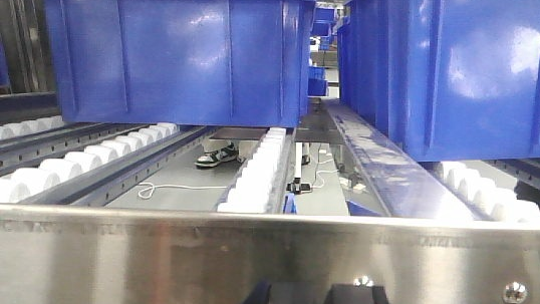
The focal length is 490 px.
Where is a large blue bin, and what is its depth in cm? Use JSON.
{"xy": [197, 58], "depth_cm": 64.1}
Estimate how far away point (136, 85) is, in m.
0.65
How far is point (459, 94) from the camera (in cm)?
43.1
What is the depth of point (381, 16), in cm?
54.5
